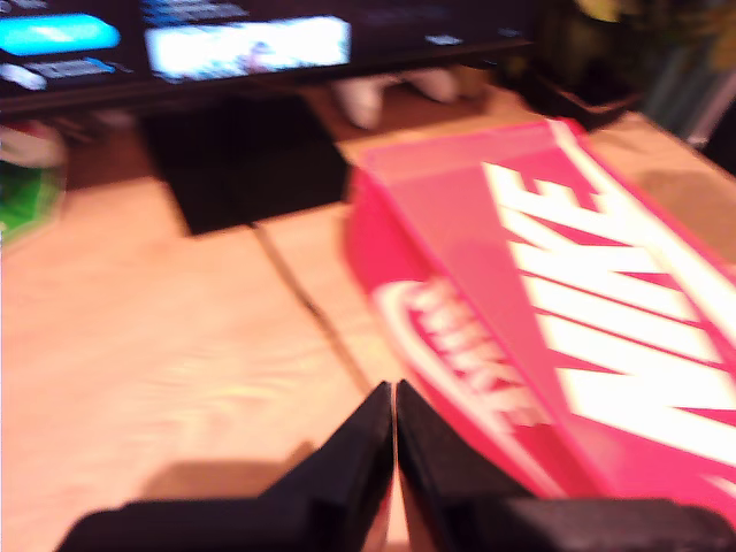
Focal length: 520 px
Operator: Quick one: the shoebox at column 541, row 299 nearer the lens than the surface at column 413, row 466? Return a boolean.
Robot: false
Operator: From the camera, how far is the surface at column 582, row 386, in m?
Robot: 0.297 metres
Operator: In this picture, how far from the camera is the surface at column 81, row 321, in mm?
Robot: 391 millimetres
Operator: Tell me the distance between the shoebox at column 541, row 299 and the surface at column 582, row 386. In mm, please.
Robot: 63 millimetres
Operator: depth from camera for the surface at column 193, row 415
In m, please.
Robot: 0.362 metres
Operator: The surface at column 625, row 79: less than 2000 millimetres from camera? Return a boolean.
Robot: true
